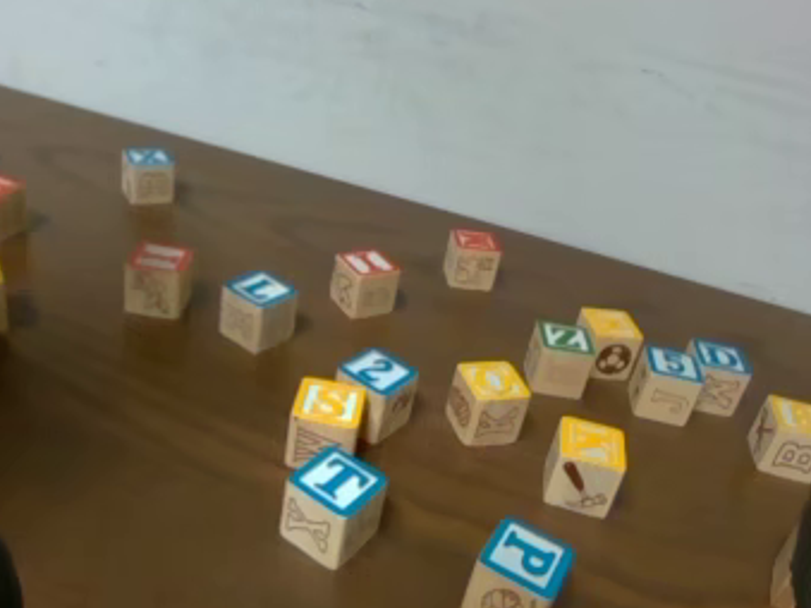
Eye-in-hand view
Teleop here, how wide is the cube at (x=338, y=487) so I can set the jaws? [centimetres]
4.0
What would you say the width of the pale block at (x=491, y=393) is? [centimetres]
3.9
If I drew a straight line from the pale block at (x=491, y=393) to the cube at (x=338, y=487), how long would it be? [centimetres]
10.5
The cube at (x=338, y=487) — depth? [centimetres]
30.2
